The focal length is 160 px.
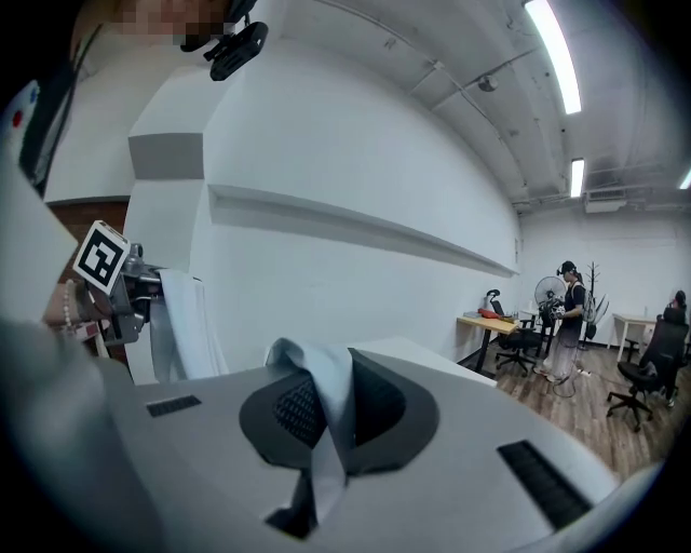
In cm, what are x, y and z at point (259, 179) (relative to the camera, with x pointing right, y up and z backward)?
(-41.6, 43.1, -65.5)

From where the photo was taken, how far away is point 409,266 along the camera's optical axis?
1.275 m

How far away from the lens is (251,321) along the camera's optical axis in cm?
78.0

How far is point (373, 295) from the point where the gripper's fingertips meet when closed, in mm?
1038

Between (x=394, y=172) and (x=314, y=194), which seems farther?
(x=394, y=172)

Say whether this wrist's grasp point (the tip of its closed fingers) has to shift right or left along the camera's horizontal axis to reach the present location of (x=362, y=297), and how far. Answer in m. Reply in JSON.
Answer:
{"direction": "right", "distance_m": 0.104}

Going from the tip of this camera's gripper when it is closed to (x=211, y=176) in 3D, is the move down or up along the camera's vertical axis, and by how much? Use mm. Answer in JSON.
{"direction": "up", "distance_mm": 485}

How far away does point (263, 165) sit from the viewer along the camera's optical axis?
25.92 inches

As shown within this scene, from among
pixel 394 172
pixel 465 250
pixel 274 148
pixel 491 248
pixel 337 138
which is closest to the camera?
pixel 274 148

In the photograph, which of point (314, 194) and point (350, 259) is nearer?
point (314, 194)

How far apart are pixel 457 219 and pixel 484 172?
1.547 metres

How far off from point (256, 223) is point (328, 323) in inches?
28.28

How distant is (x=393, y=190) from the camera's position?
3.280ft

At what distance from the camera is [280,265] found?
84.6 centimetres

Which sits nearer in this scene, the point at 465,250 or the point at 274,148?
the point at 274,148

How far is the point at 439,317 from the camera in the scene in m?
1.504

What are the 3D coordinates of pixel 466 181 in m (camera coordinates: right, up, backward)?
(1.387, 1.038, -1.506)

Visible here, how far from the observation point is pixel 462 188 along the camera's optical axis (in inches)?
56.81

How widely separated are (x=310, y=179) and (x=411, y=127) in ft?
3.815

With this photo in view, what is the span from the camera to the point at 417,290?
4.354 feet

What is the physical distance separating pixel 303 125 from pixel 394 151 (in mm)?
660

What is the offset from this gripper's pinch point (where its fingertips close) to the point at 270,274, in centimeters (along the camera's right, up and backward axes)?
(-40.8, 3.2, -71.8)

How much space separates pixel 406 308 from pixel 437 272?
1.688ft

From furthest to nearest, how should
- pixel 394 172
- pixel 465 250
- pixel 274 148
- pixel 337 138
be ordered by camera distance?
pixel 465 250 → pixel 394 172 → pixel 337 138 → pixel 274 148

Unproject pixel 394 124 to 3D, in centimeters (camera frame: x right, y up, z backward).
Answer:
(37.8, 118.3, -102.4)

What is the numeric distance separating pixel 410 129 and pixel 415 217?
34.20 inches

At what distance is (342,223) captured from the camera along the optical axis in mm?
1008
